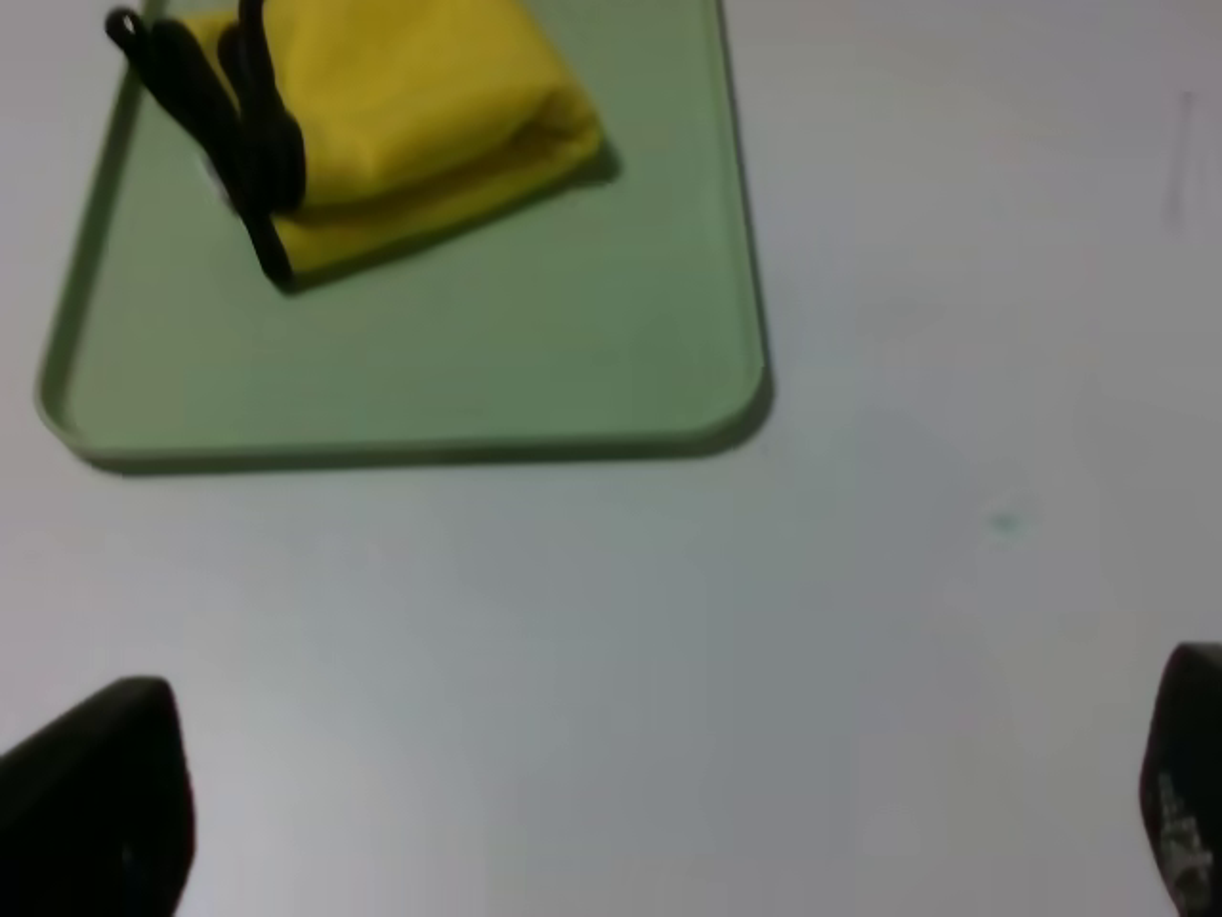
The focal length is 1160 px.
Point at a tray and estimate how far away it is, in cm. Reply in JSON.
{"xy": [583, 325], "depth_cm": 45.5}
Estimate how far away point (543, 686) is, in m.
0.38
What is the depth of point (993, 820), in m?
0.35
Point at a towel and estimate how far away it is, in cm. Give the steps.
Position in the image: (363, 125)
Endpoints: (203, 148), (541, 32)
Size in pixels = √((541 - 203)² + (148 - 32)²) = 357 px
True size ≈ 14.4 cm
Depth = focal length · true size / size in pixels = 1160 · 14.4 / 357 = 46.8 cm
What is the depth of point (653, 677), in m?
0.38
